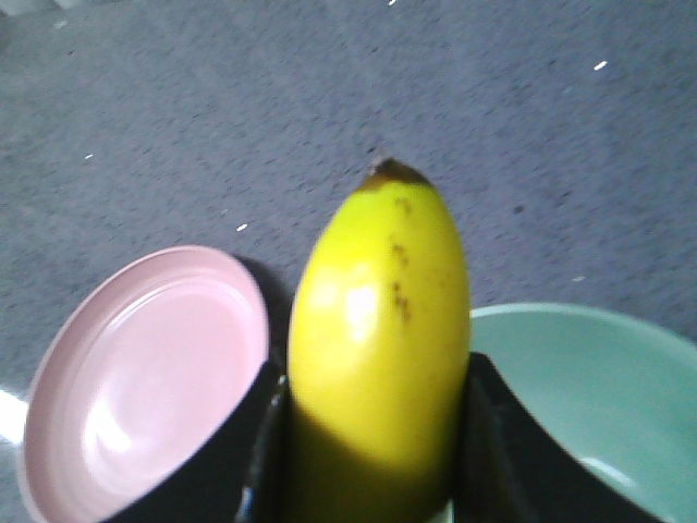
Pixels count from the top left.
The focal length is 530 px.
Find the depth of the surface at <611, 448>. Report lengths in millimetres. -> 240
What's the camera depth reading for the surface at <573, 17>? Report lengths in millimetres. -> 395
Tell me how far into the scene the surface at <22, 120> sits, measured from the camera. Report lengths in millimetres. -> 677
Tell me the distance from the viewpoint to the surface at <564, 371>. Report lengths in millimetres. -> 226
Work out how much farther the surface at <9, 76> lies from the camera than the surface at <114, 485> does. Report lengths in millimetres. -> 404
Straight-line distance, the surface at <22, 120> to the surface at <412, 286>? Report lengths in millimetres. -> 747
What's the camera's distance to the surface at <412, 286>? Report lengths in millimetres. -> 87
